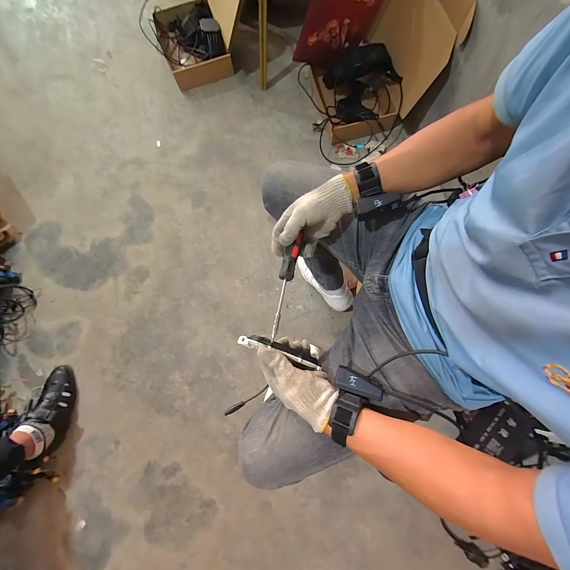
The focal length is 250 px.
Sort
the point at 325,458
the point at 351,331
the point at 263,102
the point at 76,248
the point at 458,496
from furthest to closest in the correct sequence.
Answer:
the point at 263,102 → the point at 76,248 → the point at 351,331 → the point at 325,458 → the point at 458,496

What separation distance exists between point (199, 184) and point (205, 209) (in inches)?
4.30

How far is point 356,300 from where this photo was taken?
1.602 feet

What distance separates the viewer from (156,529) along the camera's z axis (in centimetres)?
79.8

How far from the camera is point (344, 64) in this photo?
3.024ft

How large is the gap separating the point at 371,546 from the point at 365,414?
757 millimetres

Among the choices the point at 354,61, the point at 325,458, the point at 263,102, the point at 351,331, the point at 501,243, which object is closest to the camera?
the point at 501,243

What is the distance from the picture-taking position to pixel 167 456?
83.5cm

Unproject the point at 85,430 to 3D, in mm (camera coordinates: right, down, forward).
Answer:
(-674, 490, 859)

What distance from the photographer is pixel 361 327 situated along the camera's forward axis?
471 millimetres

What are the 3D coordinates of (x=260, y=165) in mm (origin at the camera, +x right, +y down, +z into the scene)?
(-101, -495, 1059)

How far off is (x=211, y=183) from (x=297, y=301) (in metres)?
0.594

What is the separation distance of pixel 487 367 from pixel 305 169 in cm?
46.8

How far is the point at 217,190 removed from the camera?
1.031m

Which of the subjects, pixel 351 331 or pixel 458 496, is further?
pixel 351 331

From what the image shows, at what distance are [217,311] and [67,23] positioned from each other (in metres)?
1.291

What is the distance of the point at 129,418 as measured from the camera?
87.0cm

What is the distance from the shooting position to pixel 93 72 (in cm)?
98.9

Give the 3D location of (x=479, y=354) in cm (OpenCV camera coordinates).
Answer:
(20.1, 7.2, 26.3)

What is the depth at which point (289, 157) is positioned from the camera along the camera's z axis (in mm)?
1089

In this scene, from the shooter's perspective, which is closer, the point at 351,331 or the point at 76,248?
the point at 351,331

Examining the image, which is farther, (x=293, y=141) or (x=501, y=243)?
(x=293, y=141)

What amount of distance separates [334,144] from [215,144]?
1.598ft
